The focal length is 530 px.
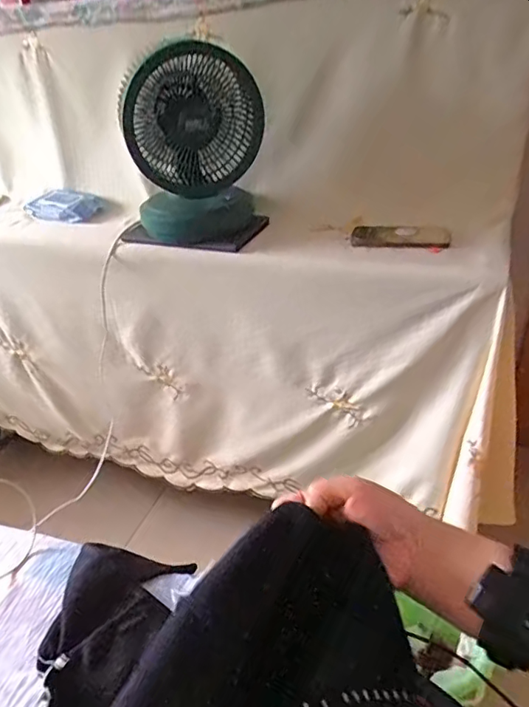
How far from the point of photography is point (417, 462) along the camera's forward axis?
1003 millimetres

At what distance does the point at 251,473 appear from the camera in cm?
118.8

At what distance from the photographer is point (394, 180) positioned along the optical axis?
968 millimetres

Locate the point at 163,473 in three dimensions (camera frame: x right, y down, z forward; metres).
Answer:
(-0.247, 0.293, 1.290)

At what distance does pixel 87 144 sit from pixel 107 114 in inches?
3.67

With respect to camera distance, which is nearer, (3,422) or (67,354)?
(67,354)

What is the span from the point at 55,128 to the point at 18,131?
0.096 metres

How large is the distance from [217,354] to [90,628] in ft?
1.877

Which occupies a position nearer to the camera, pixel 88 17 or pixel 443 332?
pixel 443 332

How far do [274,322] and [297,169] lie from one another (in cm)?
34.9

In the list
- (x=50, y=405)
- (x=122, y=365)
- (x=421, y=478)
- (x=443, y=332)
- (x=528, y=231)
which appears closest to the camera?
(x=528, y=231)

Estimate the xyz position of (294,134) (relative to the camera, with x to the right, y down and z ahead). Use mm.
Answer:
(55, -408, 994)

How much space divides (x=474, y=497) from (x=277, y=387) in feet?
1.315

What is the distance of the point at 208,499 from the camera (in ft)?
4.157

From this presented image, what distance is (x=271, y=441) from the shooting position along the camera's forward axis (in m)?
1.117

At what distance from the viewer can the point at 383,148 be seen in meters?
0.900

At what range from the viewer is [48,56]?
1.130 metres

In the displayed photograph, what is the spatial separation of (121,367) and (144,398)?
3.43 inches

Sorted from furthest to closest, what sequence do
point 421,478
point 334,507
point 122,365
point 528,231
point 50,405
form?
1. point 50,405
2. point 122,365
3. point 421,478
4. point 528,231
5. point 334,507

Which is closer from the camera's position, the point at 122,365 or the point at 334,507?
the point at 334,507

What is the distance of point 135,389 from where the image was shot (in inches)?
46.64

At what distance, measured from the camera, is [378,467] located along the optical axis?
1.032m

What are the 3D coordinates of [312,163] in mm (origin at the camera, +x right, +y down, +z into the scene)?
(94, -373, 1046)
